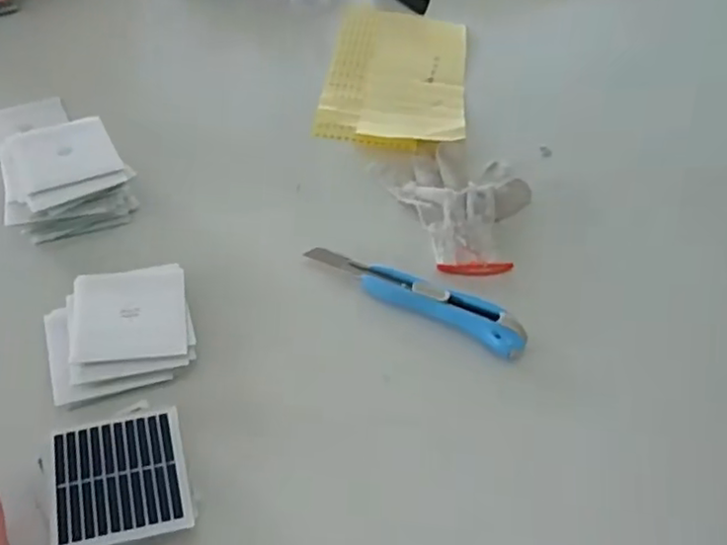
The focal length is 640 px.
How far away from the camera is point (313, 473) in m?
0.49

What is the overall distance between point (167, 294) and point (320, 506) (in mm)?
209

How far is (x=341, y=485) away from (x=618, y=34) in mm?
706

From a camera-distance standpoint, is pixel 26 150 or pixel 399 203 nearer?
pixel 26 150

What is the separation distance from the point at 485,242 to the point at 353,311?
0.480 feet

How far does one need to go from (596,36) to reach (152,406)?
755 millimetres

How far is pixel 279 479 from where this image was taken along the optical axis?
48.4 centimetres

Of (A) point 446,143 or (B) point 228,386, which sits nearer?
(B) point 228,386

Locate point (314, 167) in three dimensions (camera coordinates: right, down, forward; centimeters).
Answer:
(-5.2, -10.8, 66.7)

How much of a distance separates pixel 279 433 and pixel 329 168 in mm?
295

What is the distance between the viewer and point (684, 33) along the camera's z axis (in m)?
0.91

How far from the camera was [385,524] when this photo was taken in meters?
0.49

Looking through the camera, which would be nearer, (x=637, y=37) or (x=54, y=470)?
(x=54, y=470)

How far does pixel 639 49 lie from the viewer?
2.928 ft

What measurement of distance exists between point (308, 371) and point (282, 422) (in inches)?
1.85

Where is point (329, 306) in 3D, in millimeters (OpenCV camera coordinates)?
(-30, 30, 549)

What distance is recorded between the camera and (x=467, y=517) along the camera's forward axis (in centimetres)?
50.3

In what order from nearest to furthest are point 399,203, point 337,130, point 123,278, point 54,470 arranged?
point 54,470 → point 123,278 → point 399,203 → point 337,130

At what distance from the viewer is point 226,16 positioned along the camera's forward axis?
852 millimetres

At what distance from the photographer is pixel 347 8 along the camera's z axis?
2.925 feet

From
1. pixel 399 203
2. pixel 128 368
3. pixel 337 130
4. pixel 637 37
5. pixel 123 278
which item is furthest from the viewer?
pixel 637 37

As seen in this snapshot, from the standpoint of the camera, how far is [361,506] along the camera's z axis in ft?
1.63

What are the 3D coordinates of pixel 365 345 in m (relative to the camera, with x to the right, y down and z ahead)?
(0.001, 0.060, 0.534)
